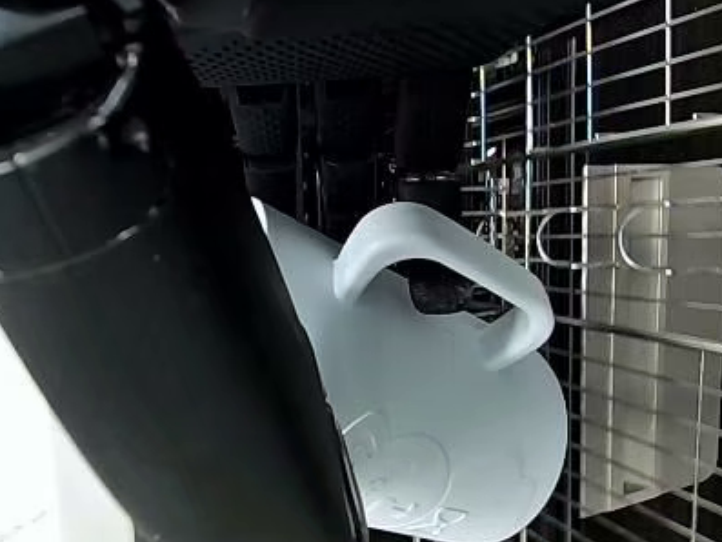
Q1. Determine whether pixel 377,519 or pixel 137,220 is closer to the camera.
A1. Pixel 137,220 sits closer.

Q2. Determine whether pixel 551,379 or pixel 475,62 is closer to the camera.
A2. Pixel 475,62 sits closer.

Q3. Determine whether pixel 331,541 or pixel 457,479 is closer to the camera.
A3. Pixel 331,541 sits closer.

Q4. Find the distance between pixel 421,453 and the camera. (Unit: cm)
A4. The camera is 12.5 cm from pixel 421,453.

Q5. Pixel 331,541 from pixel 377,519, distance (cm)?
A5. 3.7 cm or so.

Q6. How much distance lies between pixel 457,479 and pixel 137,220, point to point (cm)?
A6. The distance is about 10.1 cm.

